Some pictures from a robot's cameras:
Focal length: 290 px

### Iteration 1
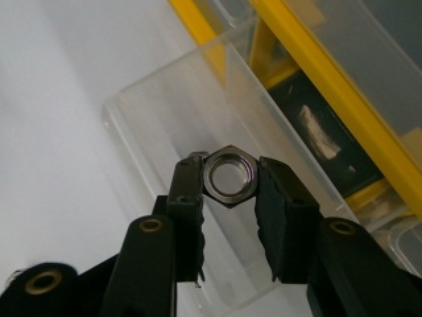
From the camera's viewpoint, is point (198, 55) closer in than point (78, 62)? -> yes
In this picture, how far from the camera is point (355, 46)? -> Point (355, 46) sits about 12.4 centimetres away.
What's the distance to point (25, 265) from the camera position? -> It's about 22.7 centimetres away.

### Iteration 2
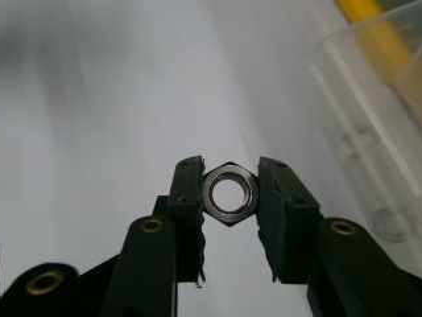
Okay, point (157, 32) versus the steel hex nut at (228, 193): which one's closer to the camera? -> Looks like the steel hex nut at (228, 193).

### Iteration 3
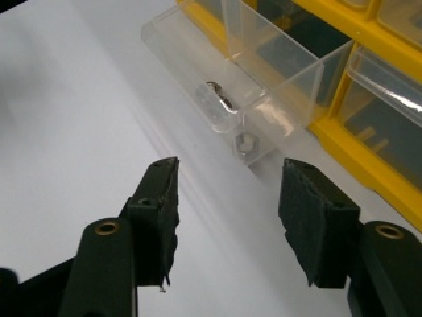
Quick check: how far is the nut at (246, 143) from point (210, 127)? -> They're about 6.8 centimetres apart.
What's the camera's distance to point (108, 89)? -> 34.1 centimetres or so.
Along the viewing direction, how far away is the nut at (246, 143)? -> Depth: 23.3 centimetres.
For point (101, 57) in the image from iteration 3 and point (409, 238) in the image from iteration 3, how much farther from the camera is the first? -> The gap is 30.6 centimetres.
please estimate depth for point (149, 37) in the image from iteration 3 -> Approximately 21.9 centimetres.
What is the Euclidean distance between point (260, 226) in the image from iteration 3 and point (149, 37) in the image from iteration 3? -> Straight line: 17.5 centimetres.
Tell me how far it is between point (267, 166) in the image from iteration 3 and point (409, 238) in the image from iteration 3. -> Looks like 19.8 centimetres.
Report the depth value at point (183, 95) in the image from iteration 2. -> The camera is 26.2 centimetres from point (183, 95) in the image from iteration 2.
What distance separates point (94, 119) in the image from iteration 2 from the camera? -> Depth: 26.4 centimetres.
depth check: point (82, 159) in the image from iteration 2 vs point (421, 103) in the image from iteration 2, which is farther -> point (82, 159) in the image from iteration 2
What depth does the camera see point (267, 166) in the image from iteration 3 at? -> I'd say 26.3 centimetres.
